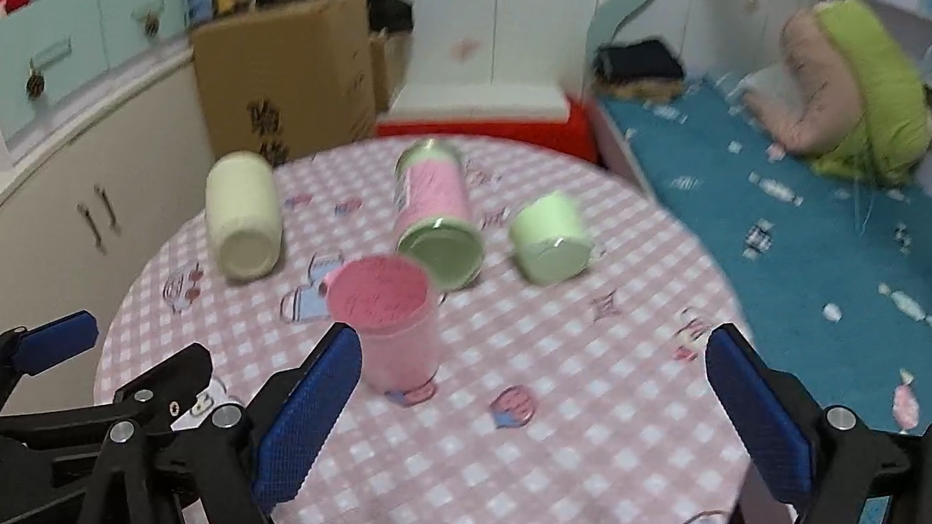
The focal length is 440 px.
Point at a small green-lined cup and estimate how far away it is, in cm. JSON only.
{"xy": [551, 242], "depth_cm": 32.2}
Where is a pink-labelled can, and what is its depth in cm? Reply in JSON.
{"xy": [434, 227], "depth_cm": 30.1}
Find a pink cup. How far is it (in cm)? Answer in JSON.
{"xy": [384, 296], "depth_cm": 24.1}
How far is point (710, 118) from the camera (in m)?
1.455
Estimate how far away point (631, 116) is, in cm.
139.8
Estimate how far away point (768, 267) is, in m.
0.799
